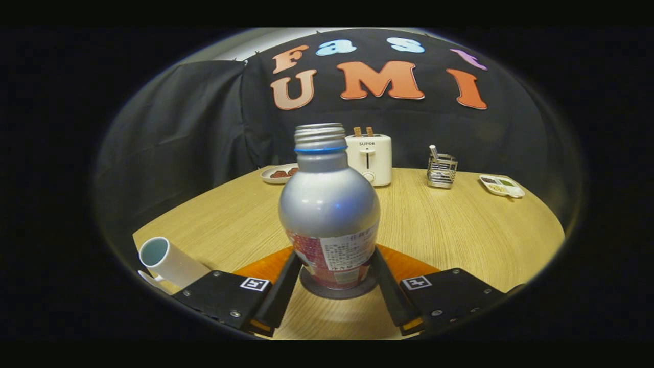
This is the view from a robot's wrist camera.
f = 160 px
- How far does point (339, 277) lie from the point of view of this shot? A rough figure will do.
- 12cm
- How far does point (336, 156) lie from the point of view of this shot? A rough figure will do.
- 10cm
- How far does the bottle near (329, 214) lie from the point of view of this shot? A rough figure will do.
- 9cm
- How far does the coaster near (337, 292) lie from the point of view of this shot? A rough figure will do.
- 14cm
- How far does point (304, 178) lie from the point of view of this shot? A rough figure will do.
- 10cm
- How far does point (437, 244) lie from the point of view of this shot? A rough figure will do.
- 21cm
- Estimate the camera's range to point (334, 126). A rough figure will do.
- 10cm
